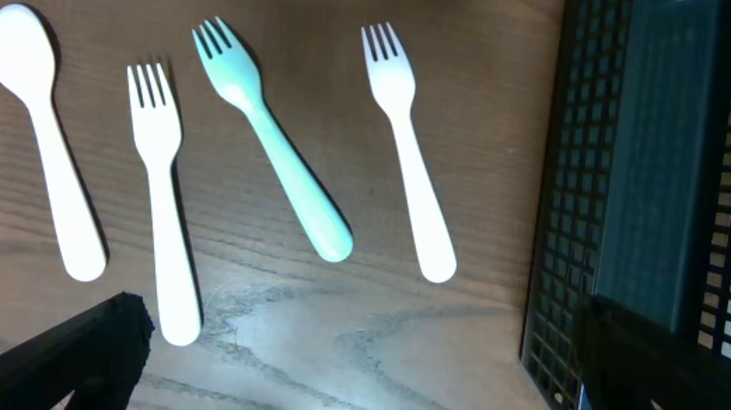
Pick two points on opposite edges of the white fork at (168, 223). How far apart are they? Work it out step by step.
True span ≈ 16.4 cm
Opposite edges: (148, 64), (184, 345)
Apparent span = √((184 − 148)² + (345 − 64)²) = 283 px
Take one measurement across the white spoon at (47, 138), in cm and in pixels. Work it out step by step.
True span ≈ 16.0 cm
Opposite edges: (4, 7), (94, 278)
Apparent span = √((94 − 4)² + (278 − 7)²) = 286 px
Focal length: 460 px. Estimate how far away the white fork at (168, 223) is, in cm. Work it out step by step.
Depth = focal length × true span ÷ apparent span = 460 × 16.4 ÷ 283 = 26.7 cm
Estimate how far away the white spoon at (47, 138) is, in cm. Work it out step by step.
Depth = focal length × true span ÷ apparent span = 460 × 16.0 ÷ 286 = 25.7 cm
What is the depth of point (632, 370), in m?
0.075
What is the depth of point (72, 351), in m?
0.073
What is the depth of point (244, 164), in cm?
26.7
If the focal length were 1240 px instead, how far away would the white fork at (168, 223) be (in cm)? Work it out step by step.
Depth = focal length × true span ÷ apparent span = 1240 × 16.4 ÷ 283 = 71.9 cm
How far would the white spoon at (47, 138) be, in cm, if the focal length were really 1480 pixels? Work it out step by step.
Depth = focal length × true span ÷ apparent span = 1480 × 16.0 ÷ 286 = 82.8 cm
